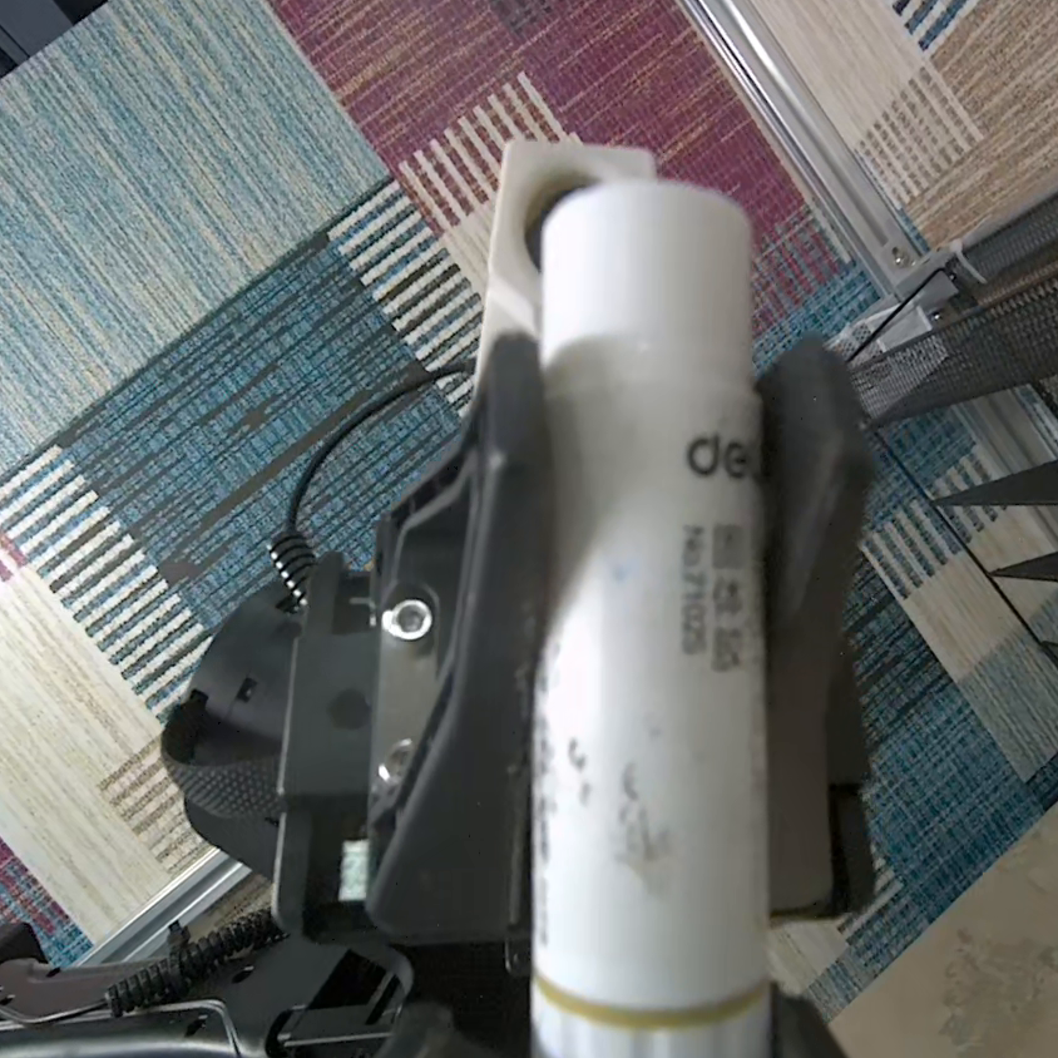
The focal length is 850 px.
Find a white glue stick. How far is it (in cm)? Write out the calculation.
Location: (651, 1017)
Edges: (537, 687), (762, 684)
Size in the image = sqrt((762 - 537)**2 + (687 - 684)**2) = 225 px
Physical size ~ 2.2 cm
Depth = focal length * physical size / size in the image = 850 * 2.2 / 225 = 8.3 cm
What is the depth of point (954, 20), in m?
0.531
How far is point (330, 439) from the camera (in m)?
0.659
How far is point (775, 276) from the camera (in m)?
0.728
